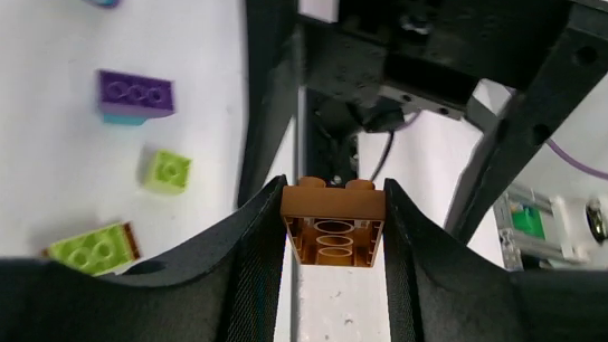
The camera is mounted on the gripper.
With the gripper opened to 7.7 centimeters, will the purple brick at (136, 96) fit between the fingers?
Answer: yes
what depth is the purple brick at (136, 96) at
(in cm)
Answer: Close to 36.9 centimeters.
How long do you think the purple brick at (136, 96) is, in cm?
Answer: Somewhere around 5.9 centimeters.
